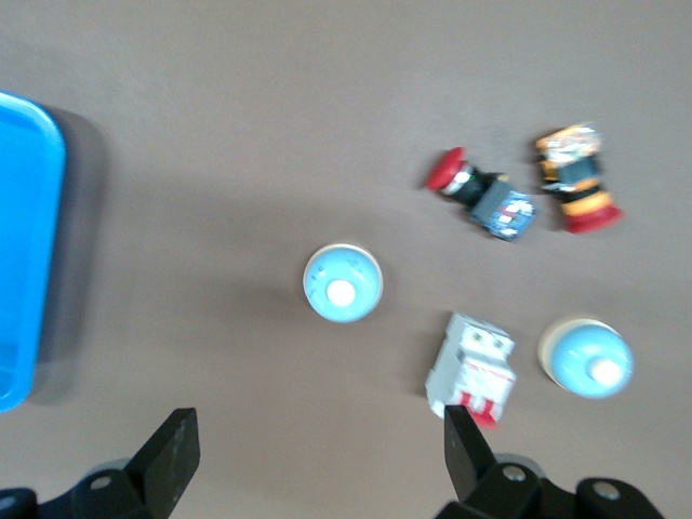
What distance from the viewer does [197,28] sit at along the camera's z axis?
1.040 feet

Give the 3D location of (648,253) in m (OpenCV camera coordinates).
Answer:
(0.244, -0.006, 0.337)

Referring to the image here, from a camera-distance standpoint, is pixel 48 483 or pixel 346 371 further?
pixel 48 483

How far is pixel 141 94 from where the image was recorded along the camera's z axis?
0.328 meters

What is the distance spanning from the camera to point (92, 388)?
14.90 inches

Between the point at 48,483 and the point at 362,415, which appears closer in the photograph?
the point at 362,415

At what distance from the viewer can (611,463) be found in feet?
1.219

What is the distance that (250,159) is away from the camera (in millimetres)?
334

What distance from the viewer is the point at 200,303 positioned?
14.12 inches

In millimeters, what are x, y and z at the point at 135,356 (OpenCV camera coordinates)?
(-190, 85, 371)

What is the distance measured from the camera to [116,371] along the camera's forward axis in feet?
1.227

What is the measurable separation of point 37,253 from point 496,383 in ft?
1.181

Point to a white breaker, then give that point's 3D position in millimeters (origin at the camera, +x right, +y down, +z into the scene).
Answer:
(470, 366), at (86, 74, 294)

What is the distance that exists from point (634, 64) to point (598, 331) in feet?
0.667

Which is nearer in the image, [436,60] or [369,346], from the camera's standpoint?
[436,60]

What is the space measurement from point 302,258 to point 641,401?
319 millimetres

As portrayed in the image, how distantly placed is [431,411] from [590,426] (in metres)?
0.141

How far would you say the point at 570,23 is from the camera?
0.306m
